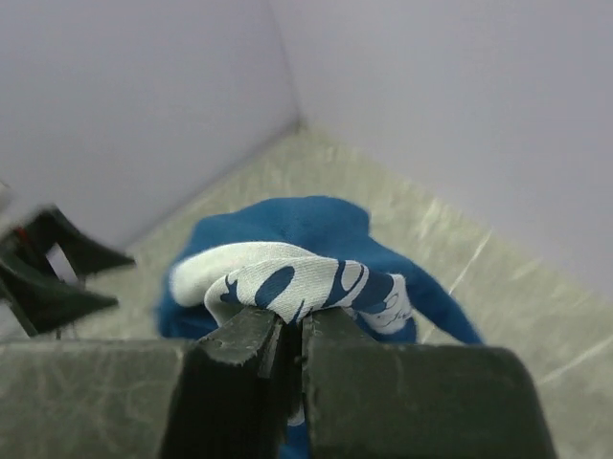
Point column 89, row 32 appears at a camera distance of 631 millimeters.
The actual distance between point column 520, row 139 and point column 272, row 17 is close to 593 millimeters.
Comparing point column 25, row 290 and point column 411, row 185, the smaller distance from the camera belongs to point column 25, row 290.
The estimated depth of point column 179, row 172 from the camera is 876 millimeters.
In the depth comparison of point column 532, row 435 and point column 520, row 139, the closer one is point column 532, row 435.
